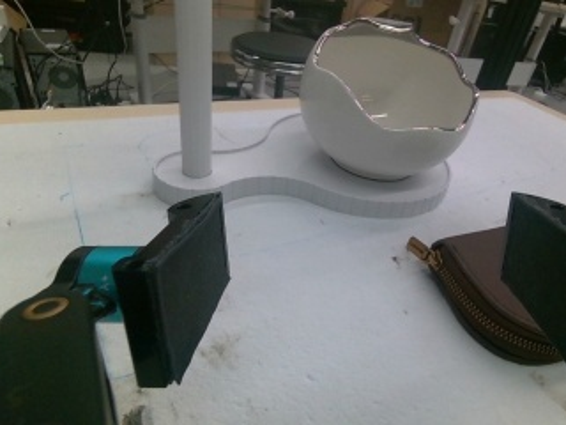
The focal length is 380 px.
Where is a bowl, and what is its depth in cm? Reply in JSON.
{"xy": [390, 96], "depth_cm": 34.6}
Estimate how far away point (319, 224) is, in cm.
26.8
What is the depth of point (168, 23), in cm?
157.1
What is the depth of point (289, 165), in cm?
29.9
